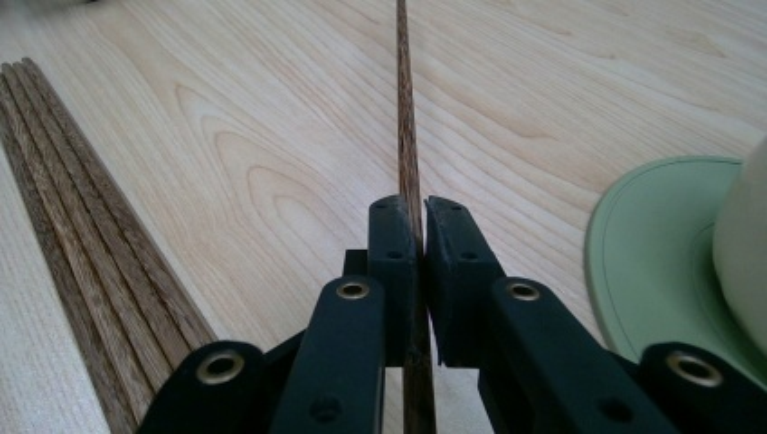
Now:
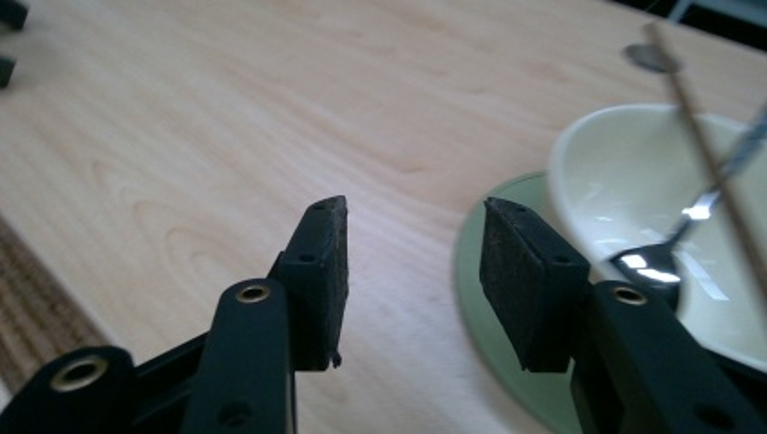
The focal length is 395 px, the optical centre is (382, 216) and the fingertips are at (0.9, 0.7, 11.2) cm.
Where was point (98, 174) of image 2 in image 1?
[179, 98]
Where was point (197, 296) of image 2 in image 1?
[277, 243]
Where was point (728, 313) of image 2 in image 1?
out of view
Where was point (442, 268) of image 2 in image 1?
[570, 254]
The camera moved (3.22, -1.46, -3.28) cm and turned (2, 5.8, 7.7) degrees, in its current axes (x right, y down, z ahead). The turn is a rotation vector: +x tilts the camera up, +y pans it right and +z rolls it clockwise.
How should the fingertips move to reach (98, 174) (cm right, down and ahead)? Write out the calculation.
Match in image 1: (179, 98)
Lens distortion: small
Corrected for the turn = (179, 98) rotated by (-2, -5.8, -7.7) degrees = (113, 138)
Parallax in y = 138 - 174 = -36 px
Pixels from centre = 138 - 216 = -78 px
Depth = (focal length * move down - pixels from centre * move ahead) / parallax = (395 * (-1.46) - (-78) * (-3.28)) / (-36) = (-576.7 - 255.84) / (-36) = -832.54 / (-36) = 23.1 cm
Right of the camera: about -16.8 cm
Down from the camera: about -2.5 cm
From the fingertips = (right, down, depth) - fingertips = (-16.8, -2.5, 23.1) - (0.9, 0.7, 11.2) = (-17.7, -3.2, 11.9) cm
Between the fingers? no
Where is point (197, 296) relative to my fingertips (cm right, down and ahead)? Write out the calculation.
Match in image 1: (277, 243)
Lens distortion: small
Corrected for the turn = (277, 243) rotated by (-2, -5.8, -7.7) degrees = (238, 275)
Parallax in x = 238 - 197 = 41 px
Pixels from centre = 238 - 382 = -144 px
Depth = (focal length * move right - pixels from centre * move ahead) / parallax = (395 * 3.22 - (-144) * (-3.28)) / 41 = (1271.9 - 472.32) / 41 = 799.58 / 41 = 19.5 cm
Right of the camera = (x - centre x) * depth / focal length = (197 - 382) * 19.5 / 395 = -9.1 cm
Down from the camera = (y - centre y) * depth / focal length = (296 - 216) * 19.5 / 395 = 3.9 cm
From the fingertips = (right, down, depth) - fingertips = (-9.1, 3.9, 19.5) - (0.9, 0.7, 11.2) = (-10.0, 3.2, 8.3) cm
Between the fingers? no
